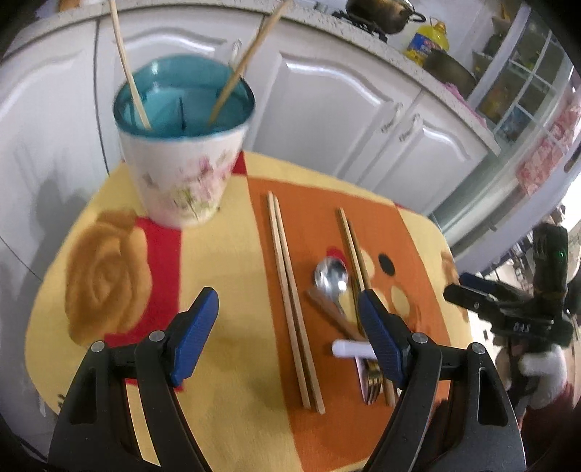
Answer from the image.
(1) Compute the depth of the spot at (339,206) in camera coordinates. A rough figure will do.
Solution: Around 31 centimeters
(2) Tell which is farther away: the spot at (180,308) or the floral cup seen at (185,160).
Solution: The spot at (180,308)
(3) How far is the spot at (170,361) from where the picture was taken? A rough figure will do.
Solution: Around 6 centimeters
(4) Pick the farther one: the spot at (238,54) or the spot at (352,375).
Solution: The spot at (238,54)
(5) Distance of the spot at (254,162) from the lens? A rough figure will do.
Solution: Around 31 centimeters
(6) What distance separates the spot at (101,254) from the camera? A rough figure will do.
Solution: Around 16 centimeters
